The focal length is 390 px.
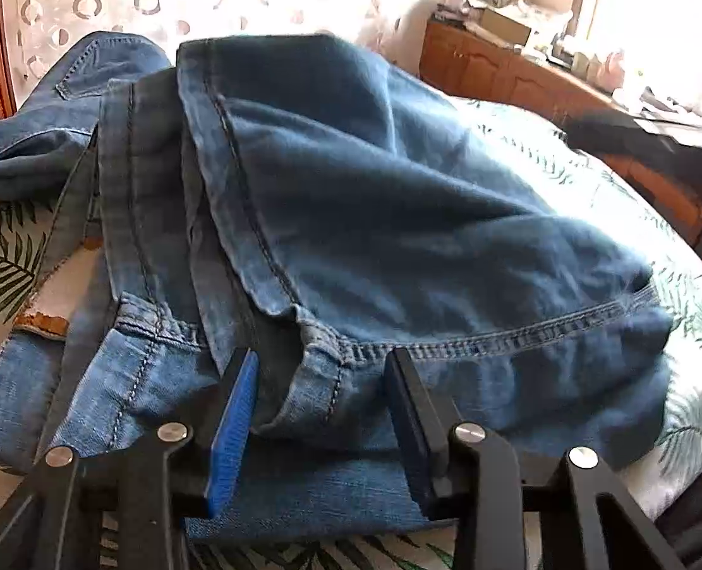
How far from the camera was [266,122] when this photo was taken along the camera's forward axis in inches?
5.66

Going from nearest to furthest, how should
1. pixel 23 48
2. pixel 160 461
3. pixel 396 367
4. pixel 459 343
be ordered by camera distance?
pixel 160 461 < pixel 396 367 < pixel 459 343 < pixel 23 48

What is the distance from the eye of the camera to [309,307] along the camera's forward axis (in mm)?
126

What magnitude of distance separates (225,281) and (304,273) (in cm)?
2.8

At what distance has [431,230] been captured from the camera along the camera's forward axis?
0.146m

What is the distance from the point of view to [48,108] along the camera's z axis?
194 mm

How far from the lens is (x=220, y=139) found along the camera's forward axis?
0.139 meters

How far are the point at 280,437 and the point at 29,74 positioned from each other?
221.0 centimetres

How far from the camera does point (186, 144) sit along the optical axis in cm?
14.7

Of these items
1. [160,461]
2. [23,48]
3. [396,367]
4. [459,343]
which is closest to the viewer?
[160,461]

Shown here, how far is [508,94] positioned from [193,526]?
184.1 centimetres

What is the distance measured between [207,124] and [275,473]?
0.131 meters

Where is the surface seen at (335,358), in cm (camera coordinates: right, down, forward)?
(-0.4, 2.1, 11.3)

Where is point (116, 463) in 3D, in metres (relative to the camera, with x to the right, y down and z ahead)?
(-0.048, 0.038, 0.065)

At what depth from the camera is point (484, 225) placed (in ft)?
0.491

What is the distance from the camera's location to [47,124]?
18.5 cm

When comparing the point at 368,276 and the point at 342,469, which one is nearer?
the point at 342,469

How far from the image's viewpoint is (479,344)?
13.4cm

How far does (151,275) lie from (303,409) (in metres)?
0.079

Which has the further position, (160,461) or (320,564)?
(320,564)

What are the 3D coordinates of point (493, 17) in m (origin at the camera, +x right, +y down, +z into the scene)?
(0.718, -1.266, 1.469)

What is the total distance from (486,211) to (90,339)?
16.0cm

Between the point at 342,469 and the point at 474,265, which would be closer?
the point at 342,469
